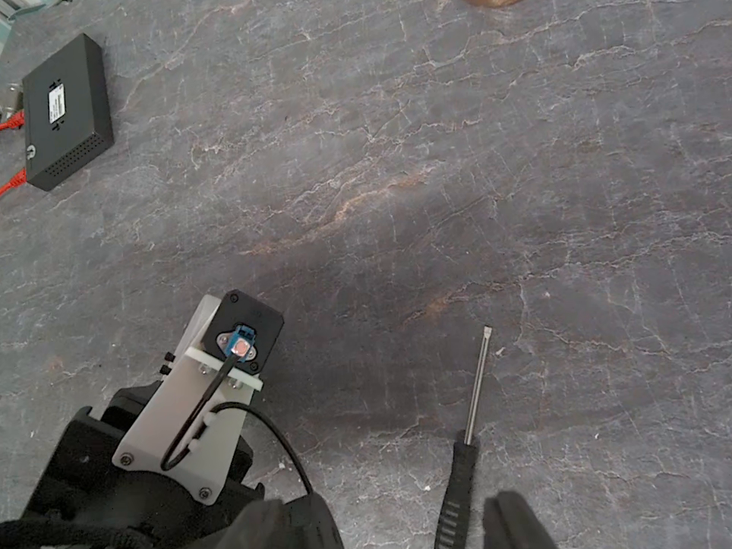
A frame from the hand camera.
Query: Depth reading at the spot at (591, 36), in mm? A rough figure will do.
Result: Roughly 383 millimeters.
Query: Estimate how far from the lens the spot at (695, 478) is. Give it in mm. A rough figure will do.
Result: Roughly 282 millimeters.
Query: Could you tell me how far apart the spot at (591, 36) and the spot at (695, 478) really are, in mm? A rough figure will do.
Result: Roughly 297 millimeters.
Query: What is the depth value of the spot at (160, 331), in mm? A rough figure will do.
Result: Roughly 464 millimeters.
